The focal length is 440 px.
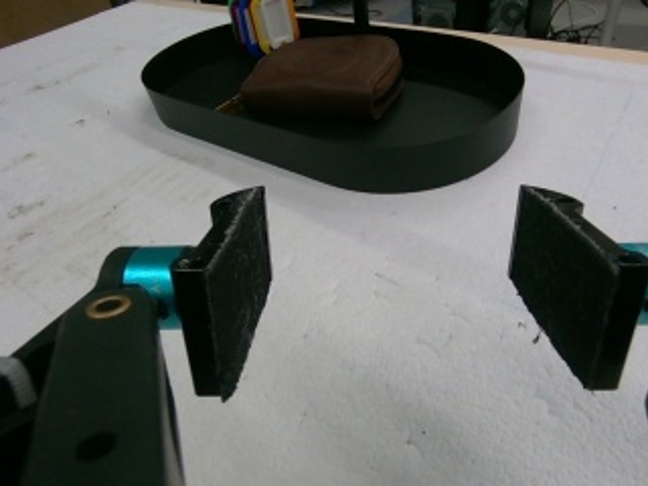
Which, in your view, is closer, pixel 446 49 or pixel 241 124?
pixel 241 124

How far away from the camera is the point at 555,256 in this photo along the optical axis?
3.52 inches

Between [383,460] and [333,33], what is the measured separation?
0.337 m

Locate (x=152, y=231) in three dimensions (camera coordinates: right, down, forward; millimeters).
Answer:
(-93, -6, 248)

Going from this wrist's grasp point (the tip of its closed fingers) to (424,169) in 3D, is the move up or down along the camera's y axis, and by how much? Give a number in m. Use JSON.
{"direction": "up", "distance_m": 0.047}

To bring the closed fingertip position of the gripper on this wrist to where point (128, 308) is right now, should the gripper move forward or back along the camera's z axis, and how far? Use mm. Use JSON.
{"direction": "back", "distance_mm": 37}

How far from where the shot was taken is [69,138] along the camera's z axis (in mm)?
353

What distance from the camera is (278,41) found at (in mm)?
374

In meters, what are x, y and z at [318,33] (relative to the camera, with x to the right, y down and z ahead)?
(-0.004, -0.180, 0.379)

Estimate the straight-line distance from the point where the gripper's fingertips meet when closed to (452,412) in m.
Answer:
0.065

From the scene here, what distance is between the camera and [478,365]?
15.6cm

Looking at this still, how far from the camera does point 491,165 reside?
24.1cm

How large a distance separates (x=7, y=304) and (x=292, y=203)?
0.488 ft

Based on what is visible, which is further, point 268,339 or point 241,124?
point 241,124

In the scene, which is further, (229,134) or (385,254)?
(229,134)

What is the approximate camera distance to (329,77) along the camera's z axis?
289 mm

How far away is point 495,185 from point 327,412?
0.148 meters

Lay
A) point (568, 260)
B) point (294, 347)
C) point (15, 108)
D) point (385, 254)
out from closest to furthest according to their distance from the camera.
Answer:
point (568, 260) → point (294, 347) → point (385, 254) → point (15, 108)

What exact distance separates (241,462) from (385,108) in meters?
0.236

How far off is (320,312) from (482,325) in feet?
0.217

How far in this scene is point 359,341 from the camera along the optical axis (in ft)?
0.569

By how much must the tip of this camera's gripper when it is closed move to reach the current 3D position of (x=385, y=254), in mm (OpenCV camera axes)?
(12, -3, 94)

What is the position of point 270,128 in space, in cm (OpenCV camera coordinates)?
(-3.0, -6.6, 25.5)

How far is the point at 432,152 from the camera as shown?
0.720 feet

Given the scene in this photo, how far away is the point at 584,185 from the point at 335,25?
0.244 meters

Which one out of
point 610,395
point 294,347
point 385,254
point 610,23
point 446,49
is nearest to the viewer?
point 610,395

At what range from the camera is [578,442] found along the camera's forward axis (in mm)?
131
